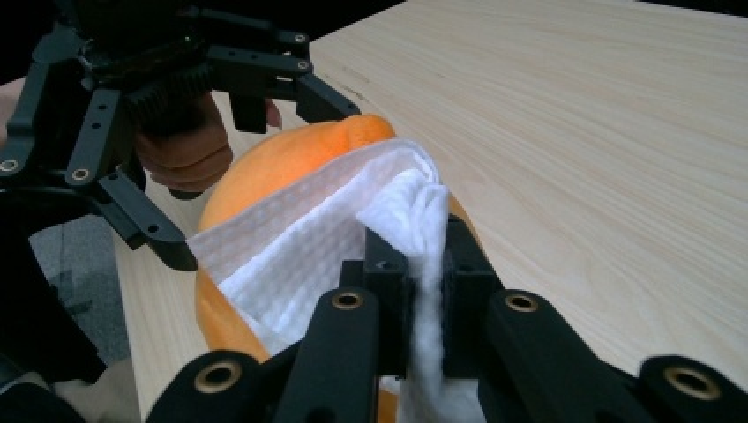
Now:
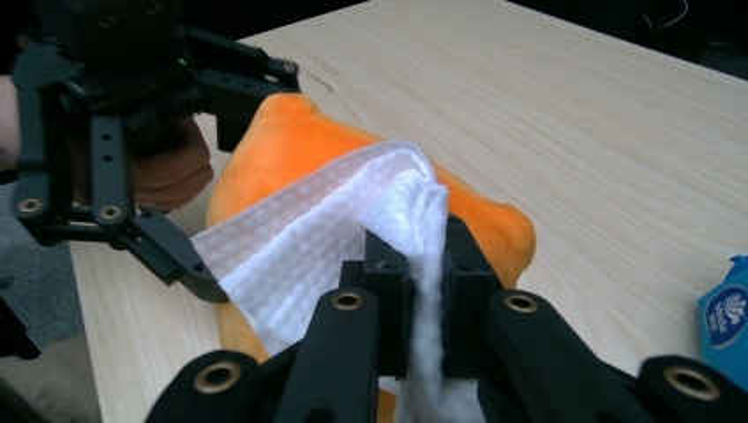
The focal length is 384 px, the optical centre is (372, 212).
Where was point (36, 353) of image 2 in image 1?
[98, 375]
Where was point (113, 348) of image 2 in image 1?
[154, 371]
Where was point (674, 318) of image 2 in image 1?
out of view
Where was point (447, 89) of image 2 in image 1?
[482, 83]
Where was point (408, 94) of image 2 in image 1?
[440, 93]
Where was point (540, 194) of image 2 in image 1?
[595, 186]
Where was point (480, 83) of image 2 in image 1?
[518, 74]
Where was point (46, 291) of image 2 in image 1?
[119, 313]
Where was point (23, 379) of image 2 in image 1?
[85, 406]
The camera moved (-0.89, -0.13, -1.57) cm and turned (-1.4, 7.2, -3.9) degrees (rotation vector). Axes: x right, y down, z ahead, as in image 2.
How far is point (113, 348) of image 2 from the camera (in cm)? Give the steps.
In image 1: (154, 371)
Lens distortion: small
With the camera's turn undone = (154, 371) rotated by (1.4, -7.2, 3.9) degrees = (76, 355)
Parallax in x = 76 - 113 = -37 px
Pixels from centre = 76 - 372 = -296 px
Depth = (focal length × move right - pixels from centre × move ahead) / parallax = (384 × (-0.89) - (-296) × (-1.57)) / (-37) = (-341.76 - 464.72) / (-37) = -806.48 / (-37) = 21.8 cm
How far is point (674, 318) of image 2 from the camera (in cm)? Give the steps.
In image 1: out of view, so can't triangulate
Estimated depth ≈ 21.4 cm
